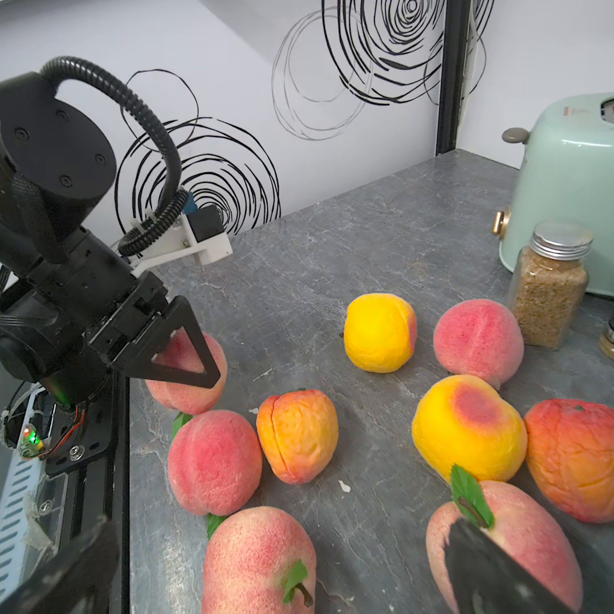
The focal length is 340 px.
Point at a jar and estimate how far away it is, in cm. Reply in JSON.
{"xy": [549, 282], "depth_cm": 30.3}
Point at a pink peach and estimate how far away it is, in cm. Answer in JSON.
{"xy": [477, 331], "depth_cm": 29.7}
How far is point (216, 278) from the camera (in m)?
0.563
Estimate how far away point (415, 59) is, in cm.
67.1
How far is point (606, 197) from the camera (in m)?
0.314
